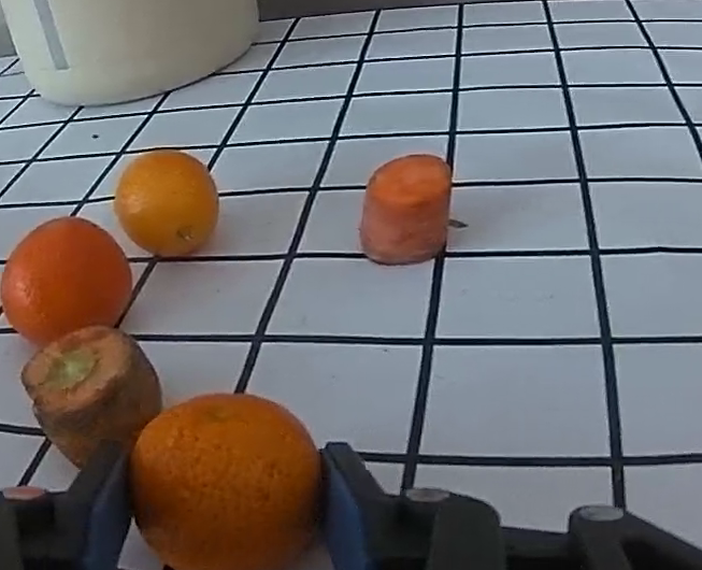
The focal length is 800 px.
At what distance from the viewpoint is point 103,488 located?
0.11 m

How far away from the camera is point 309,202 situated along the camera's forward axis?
0.28 m

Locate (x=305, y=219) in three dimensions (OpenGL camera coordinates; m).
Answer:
(-0.015, 0.022, -0.270)

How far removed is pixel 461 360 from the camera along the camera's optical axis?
206 millimetres

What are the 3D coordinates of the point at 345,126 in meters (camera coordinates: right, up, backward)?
(-0.002, 0.064, -0.323)

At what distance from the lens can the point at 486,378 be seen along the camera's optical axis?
0.655ft

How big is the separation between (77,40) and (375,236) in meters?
0.21

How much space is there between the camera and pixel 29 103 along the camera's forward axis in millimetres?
406

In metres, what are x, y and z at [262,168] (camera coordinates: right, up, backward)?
(-0.034, 0.045, -0.306)

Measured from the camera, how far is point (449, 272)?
0.777 feet

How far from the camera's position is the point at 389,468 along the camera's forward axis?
181 mm

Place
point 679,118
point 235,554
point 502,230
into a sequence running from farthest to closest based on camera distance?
point 679,118 → point 502,230 → point 235,554

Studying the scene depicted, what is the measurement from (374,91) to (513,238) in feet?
0.43

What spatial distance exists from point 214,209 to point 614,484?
15.1 cm

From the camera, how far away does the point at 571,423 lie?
183mm

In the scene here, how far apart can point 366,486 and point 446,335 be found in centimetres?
10.5

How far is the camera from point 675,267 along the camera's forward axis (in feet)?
0.73

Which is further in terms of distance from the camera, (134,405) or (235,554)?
(134,405)

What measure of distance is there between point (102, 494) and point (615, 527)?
0.07 meters

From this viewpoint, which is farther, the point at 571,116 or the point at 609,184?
the point at 571,116

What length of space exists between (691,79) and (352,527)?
289 mm

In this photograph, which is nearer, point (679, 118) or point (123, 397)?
point (123, 397)

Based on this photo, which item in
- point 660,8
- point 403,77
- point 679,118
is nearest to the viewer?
point 679,118
